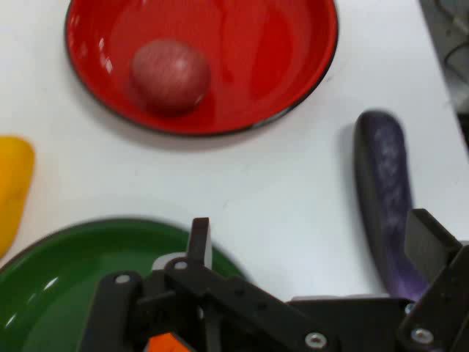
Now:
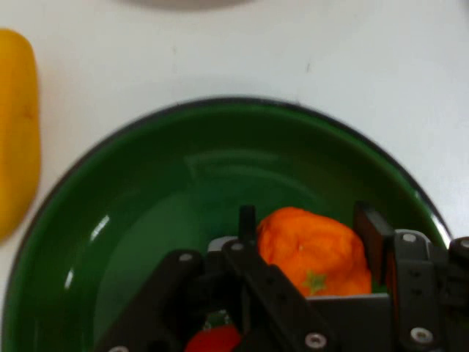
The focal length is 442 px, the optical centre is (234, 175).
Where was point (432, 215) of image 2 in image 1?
hidden
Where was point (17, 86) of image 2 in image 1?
[15, 178]
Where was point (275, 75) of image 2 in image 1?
[200, 204]
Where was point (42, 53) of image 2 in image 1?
[42, 151]
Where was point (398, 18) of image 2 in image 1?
[294, 184]
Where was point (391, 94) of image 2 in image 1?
[277, 236]
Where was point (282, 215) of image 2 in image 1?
hidden
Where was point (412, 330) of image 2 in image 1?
on the gripper
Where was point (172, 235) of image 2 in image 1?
hidden
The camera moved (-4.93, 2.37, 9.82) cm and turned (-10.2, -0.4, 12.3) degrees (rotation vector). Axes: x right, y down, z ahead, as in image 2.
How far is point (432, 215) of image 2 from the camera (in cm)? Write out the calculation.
In image 1: hidden, so can't triangulate
Depth ≈ 21.9 cm
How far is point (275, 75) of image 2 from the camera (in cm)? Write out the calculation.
In image 1: (200, 204)
Lens distortion: small
Without the rotation = (200, 204) rotated by (10.2, 0.4, -12.3) degrees = (202, 132)
Shift in x = 202 - 275 = -73 px
Pixels from centre = 202 - 234 = -32 px
Depth = (focal length * move right - pixels from centre * move ahead) / shift = (442 * (-4.93) - (-32) * 9.82) / (-73) = (-2179.06 - (-314.24)) / (-73) = -1864.82 / (-73) = 25.5 cm
